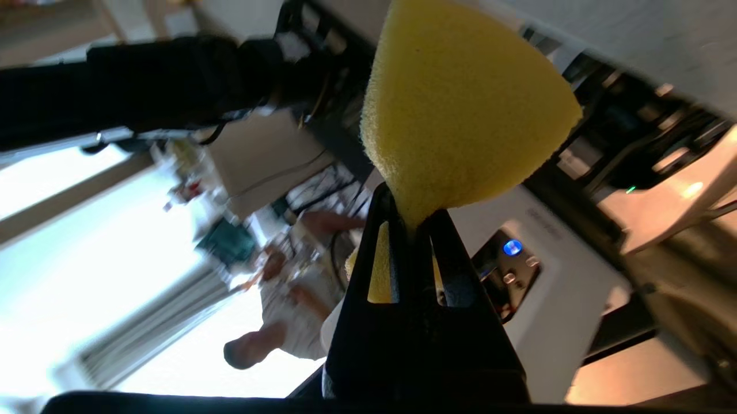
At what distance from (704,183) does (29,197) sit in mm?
4302

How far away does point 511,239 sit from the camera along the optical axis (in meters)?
0.415

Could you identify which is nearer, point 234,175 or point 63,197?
point 234,175

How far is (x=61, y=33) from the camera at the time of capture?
2.597 m

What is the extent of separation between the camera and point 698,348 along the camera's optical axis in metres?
0.327

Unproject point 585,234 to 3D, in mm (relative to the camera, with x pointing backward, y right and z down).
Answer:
(-374, 219, 27)

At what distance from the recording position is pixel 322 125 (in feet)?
1.678

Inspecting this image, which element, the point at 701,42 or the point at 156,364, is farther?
the point at 156,364

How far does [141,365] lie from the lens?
4139 mm

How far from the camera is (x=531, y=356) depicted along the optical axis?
0.827ft

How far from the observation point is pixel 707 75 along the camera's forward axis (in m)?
0.201

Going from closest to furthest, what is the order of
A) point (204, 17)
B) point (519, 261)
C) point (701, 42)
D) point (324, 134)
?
point (701, 42) < point (519, 261) < point (324, 134) < point (204, 17)

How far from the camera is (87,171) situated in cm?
336.0

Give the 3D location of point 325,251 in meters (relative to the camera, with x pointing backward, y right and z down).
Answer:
(-1.953, -0.232, 0.230)

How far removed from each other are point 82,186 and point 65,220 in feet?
1.069

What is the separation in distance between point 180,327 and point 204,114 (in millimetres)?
4846

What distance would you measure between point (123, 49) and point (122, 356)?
5.033 m

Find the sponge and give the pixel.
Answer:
(460, 109)
